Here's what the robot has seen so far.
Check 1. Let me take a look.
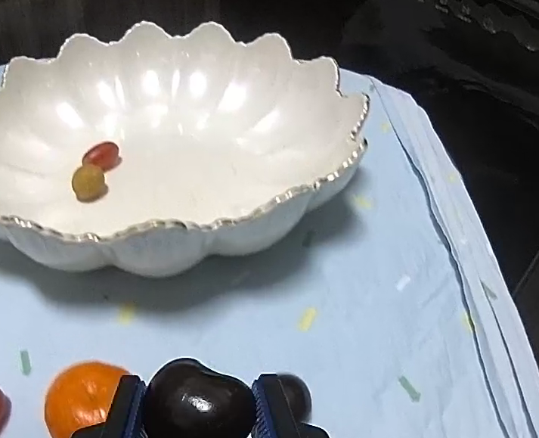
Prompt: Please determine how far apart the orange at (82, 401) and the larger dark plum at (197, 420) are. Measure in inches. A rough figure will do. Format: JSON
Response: {"result_in": 3}

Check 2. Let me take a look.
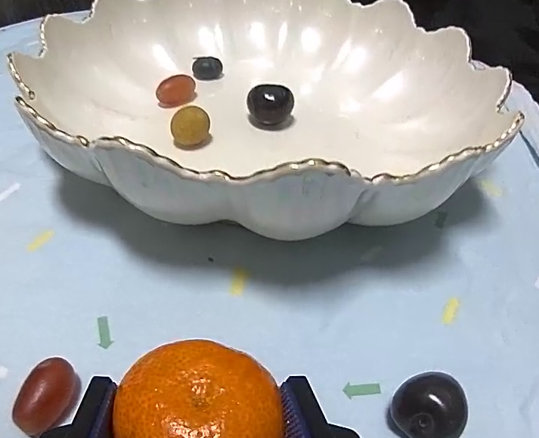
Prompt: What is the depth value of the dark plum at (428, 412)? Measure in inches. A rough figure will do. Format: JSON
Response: {"result_in": 6}

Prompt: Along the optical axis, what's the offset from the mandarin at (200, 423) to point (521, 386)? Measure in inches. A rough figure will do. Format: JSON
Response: {"result_in": 3}

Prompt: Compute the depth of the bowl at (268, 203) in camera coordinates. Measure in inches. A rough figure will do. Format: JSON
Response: {"result_in": 6}

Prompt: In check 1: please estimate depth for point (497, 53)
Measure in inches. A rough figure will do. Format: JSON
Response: {"result_in": 16}

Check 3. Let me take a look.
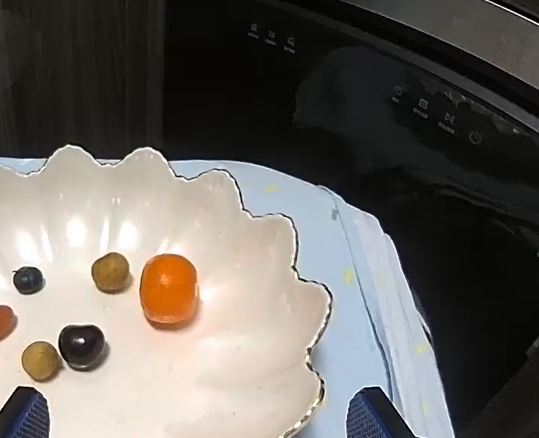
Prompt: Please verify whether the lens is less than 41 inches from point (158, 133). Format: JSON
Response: {"result": true}

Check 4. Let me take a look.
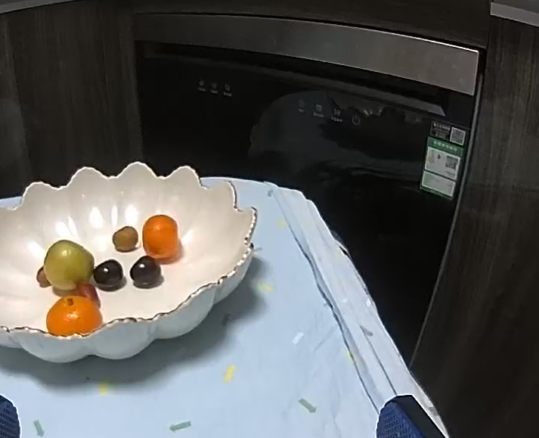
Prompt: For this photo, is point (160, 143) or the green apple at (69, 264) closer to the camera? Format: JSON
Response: {"result": "green apple at (69, 264)"}

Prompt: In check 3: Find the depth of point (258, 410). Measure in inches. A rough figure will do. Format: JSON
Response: {"result_in": 9}

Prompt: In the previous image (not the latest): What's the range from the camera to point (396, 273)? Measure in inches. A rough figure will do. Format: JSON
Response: {"result_in": 14}

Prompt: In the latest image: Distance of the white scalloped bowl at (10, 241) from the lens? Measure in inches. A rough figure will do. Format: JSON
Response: {"result_in": 17}

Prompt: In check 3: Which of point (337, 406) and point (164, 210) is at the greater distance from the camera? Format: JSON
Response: {"result": "point (164, 210)"}

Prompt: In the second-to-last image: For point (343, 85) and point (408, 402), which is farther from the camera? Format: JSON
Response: {"result": "point (343, 85)"}

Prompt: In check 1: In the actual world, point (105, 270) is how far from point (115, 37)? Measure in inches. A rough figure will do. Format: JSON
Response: {"result_in": 21}

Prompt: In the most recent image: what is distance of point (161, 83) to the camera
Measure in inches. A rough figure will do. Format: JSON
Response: {"result_in": 30}

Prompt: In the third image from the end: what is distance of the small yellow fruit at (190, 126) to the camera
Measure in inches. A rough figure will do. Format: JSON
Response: {"result_in": 10}

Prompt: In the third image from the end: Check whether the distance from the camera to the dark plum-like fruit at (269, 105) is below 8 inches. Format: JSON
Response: {"result": false}

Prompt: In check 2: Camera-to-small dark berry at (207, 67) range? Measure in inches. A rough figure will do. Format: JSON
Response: {"result_in": 13}

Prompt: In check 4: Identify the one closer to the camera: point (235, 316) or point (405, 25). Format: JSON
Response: {"result": "point (235, 316)"}

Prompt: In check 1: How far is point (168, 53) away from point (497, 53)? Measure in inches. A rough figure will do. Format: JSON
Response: {"result_in": 13}

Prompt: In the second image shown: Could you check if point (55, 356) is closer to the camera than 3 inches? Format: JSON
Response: {"result": false}

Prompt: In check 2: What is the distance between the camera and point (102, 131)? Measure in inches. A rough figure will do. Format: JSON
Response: {"result_in": 10}

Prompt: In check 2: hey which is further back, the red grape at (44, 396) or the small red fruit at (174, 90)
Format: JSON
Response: {"result": "small red fruit"}

